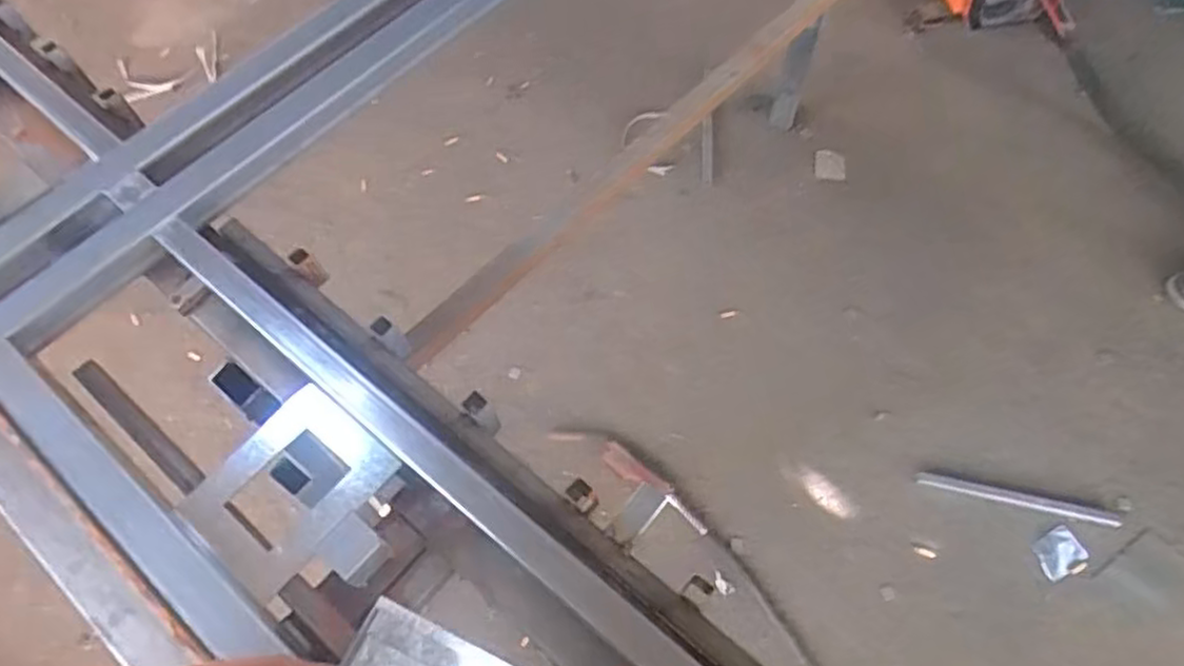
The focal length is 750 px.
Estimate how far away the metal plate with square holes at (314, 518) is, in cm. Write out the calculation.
Edge pixels: (225, 561), (362, 427)
Real size: about 16.1 cm
Size in the image = sqrt((362 - 225)^2 + (561 - 427)^2) = 192 px
Distance from the camera = focal length * real size / size in the image = 750 * 16.1 / 192 = 62.9 cm
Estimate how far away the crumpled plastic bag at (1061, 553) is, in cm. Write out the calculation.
Edge pixels: (1046, 531), (1076, 574)
Real size: about 9.5 cm
Size in the image = sqrt((1076 - 1046)^2 + (574 - 531)^2) = 52 px
Distance from the camera = focal length * real size / size in the image = 750 * 9.5 / 52 = 137.0 cm
